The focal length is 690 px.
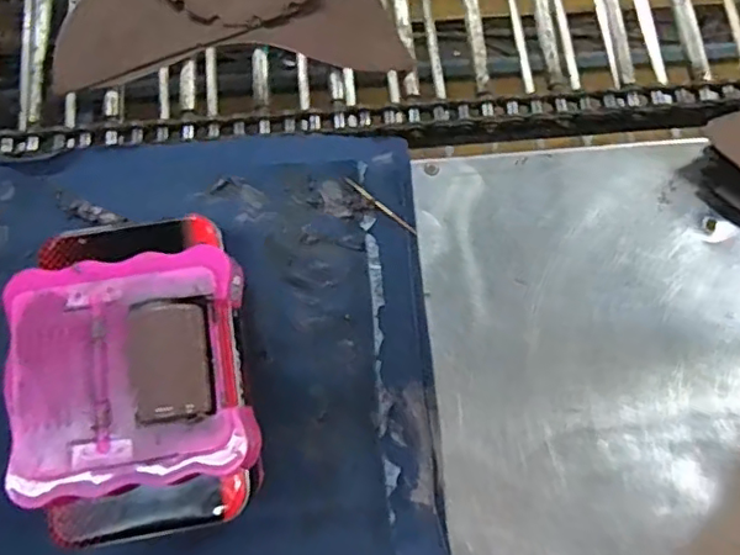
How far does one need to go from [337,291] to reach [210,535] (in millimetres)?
166

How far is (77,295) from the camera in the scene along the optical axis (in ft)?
1.088

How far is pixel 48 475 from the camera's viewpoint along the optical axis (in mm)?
318

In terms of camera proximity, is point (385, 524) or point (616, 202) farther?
point (616, 202)

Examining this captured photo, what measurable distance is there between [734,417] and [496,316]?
16.5 cm

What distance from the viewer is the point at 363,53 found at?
52.4 cm

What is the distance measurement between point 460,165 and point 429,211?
0.046m

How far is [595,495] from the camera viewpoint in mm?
454

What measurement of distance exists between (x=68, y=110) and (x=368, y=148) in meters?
0.230

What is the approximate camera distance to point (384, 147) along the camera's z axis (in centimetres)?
50.1

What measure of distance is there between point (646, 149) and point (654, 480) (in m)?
0.226

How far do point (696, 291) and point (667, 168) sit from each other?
9.0 centimetres

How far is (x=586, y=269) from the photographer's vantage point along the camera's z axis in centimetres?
48.2

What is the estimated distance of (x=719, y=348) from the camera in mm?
474

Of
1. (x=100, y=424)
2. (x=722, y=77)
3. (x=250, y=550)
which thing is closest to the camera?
(x=100, y=424)

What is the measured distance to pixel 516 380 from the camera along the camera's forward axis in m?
0.466

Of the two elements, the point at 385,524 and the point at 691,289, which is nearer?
the point at 385,524

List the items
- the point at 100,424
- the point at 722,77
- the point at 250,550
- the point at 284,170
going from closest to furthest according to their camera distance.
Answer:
the point at 100,424
the point at 250,550
the point at 284,170
the point at 722,77

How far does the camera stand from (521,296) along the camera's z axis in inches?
18.72

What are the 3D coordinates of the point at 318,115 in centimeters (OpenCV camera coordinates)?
(-3.9, -12.6, 52.0)

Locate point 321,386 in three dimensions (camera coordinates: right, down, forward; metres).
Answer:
(-0.032, 0.069, 0.460)

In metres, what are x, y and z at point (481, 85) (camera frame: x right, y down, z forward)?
(0.086, -0.149, 0.521)
